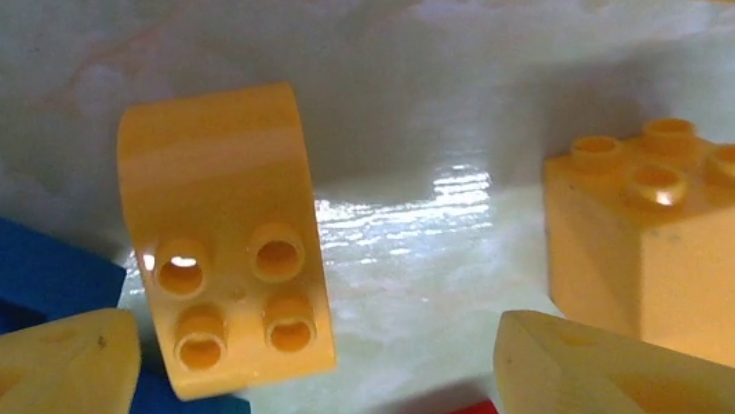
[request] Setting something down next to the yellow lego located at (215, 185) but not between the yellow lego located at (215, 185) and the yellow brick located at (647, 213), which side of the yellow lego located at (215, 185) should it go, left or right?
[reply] left
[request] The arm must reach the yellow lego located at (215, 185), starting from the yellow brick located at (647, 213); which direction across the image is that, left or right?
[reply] left
